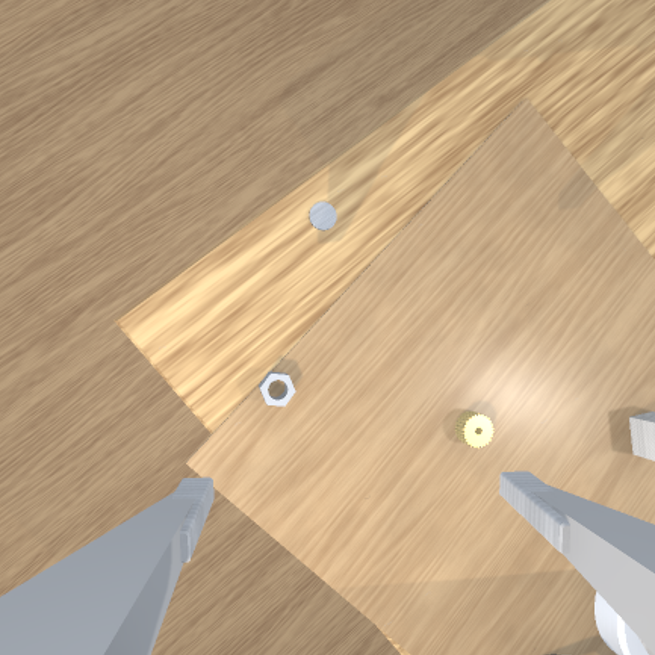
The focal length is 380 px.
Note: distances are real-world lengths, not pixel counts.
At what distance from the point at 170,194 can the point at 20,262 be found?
368 mm

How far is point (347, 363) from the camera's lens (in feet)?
0.831

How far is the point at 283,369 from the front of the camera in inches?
9.50

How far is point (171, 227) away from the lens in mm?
899

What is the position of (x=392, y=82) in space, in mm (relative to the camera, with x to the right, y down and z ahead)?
(173, -677, 1062)

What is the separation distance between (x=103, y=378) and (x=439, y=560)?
844 mm

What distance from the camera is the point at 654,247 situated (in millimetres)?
329

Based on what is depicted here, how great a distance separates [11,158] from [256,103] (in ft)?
1.911

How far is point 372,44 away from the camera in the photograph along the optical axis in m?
1.045

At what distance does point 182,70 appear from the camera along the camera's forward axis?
904 mm

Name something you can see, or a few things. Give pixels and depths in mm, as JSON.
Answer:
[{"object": "nut", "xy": [283, 395], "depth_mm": 236}, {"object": "coin", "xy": [322, 215], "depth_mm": 248}, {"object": "gear", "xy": [474, 428], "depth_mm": 269}]

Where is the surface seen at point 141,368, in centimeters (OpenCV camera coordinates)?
(-45.1, 9.8, 88.1)

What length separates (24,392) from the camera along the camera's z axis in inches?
31.94

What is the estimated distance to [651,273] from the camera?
12.82 inches

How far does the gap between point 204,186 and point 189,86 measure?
246 millimetres
